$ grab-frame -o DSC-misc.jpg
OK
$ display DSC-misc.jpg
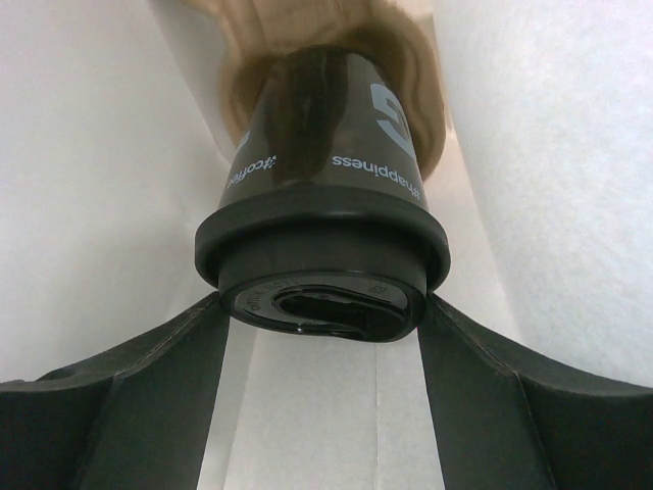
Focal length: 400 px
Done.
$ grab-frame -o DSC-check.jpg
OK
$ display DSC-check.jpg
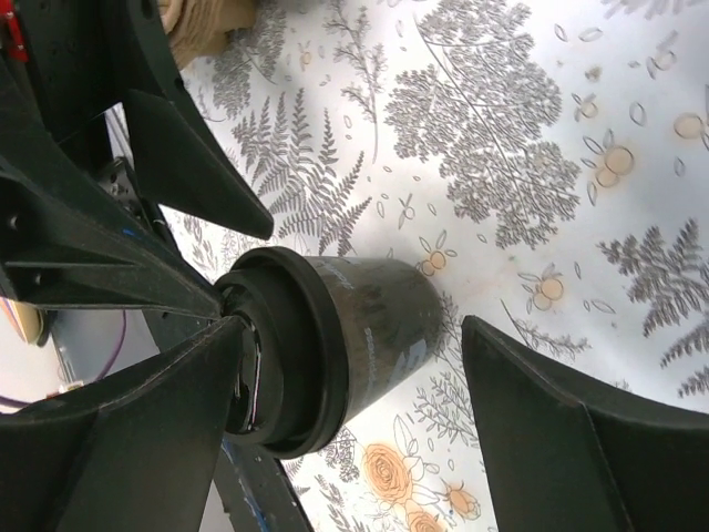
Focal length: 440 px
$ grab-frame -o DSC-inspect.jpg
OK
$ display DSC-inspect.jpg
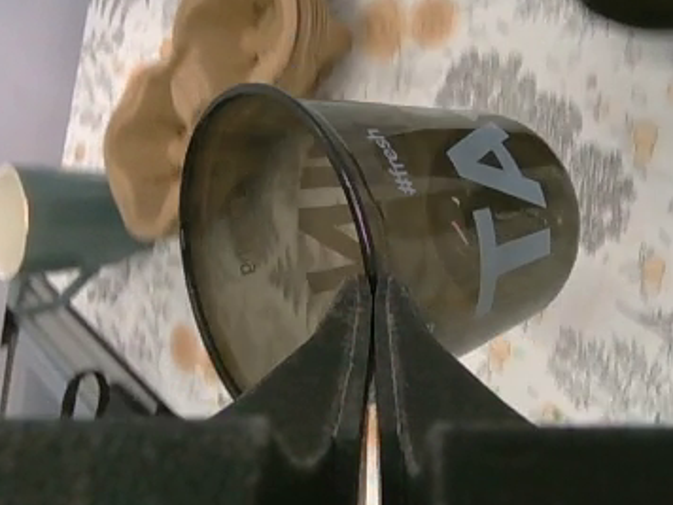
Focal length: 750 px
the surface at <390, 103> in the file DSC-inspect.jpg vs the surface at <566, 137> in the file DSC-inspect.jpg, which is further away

The surface at <390, 103> in the file DSC-inspect.jpg

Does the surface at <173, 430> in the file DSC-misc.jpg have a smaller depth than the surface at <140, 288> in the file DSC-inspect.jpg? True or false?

True

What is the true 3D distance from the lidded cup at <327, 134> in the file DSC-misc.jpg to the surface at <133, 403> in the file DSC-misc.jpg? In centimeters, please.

9.5 centimeters

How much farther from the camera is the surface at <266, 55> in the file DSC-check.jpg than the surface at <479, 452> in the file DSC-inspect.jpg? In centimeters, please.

28.3 centimeters

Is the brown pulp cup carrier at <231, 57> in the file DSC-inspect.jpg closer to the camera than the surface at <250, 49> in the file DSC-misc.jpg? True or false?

False

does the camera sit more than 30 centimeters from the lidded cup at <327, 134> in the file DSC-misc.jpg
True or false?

False

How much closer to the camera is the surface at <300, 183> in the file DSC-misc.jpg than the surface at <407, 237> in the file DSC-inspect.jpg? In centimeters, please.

3.5 centimeters

